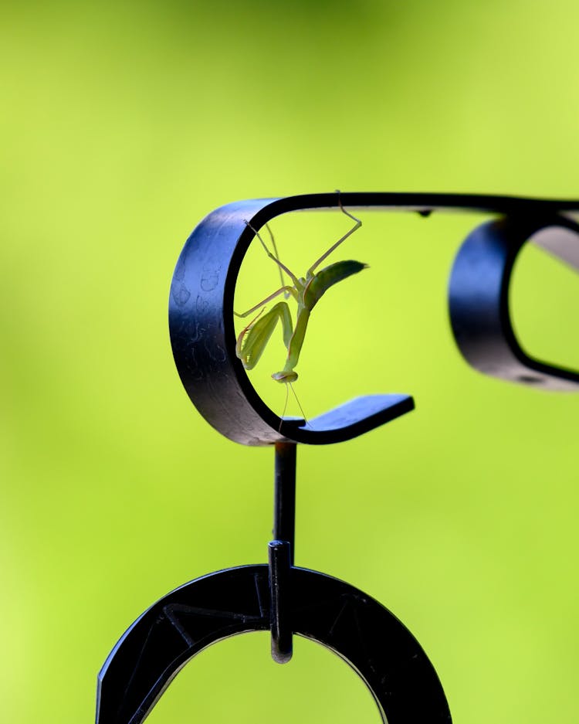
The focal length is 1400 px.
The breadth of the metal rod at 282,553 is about 6 millimeters.
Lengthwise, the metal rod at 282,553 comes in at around 52 millimeters.
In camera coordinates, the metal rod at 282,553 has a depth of 328 millimeters.
